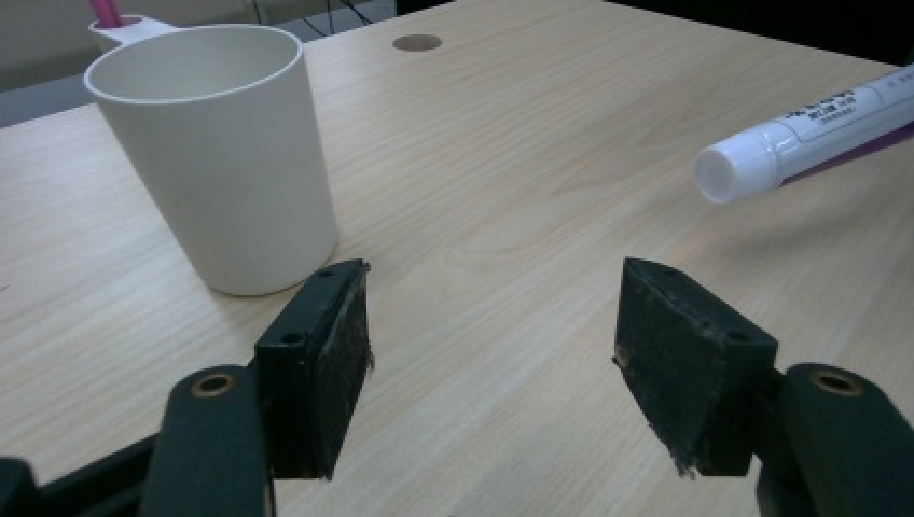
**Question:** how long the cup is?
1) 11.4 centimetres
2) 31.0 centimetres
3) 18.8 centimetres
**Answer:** 1

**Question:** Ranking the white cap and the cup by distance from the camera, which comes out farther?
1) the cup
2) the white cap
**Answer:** 2

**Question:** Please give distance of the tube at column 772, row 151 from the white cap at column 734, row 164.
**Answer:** 1.7 centimetres

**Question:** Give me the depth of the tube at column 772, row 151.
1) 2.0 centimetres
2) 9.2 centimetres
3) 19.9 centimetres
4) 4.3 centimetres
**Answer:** 3

